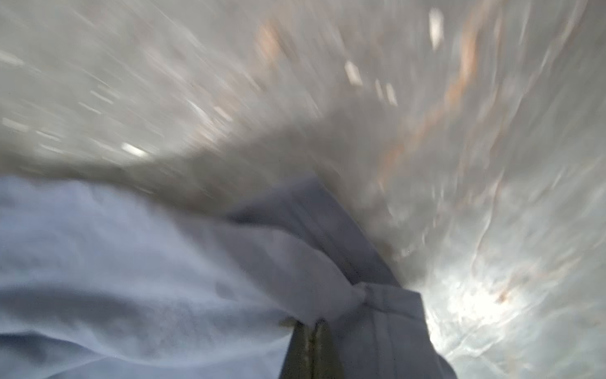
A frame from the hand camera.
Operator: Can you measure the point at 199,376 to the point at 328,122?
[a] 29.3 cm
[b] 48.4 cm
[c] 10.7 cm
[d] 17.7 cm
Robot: d
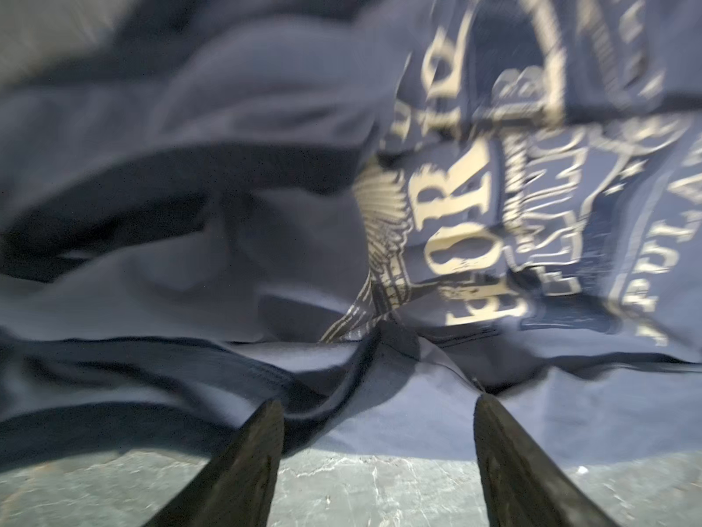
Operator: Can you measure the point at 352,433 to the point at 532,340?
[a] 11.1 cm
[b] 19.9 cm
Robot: a
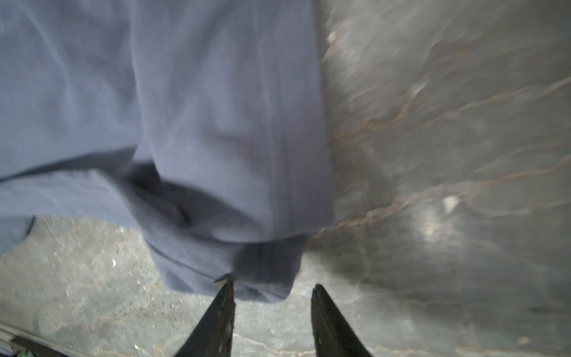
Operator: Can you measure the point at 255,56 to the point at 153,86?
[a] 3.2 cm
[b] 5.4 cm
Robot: b
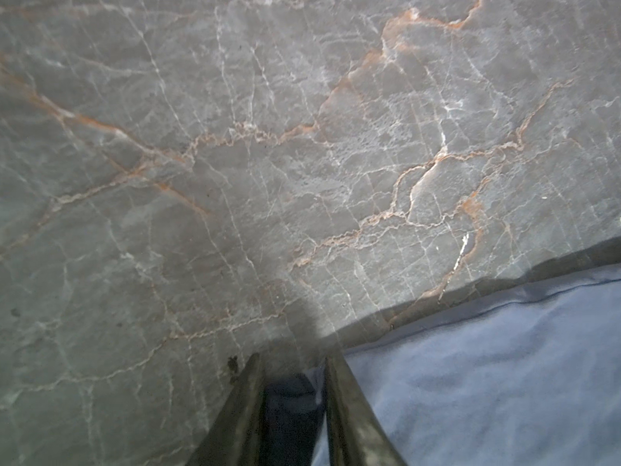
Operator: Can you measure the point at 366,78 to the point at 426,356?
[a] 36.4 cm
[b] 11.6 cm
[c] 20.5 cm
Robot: b
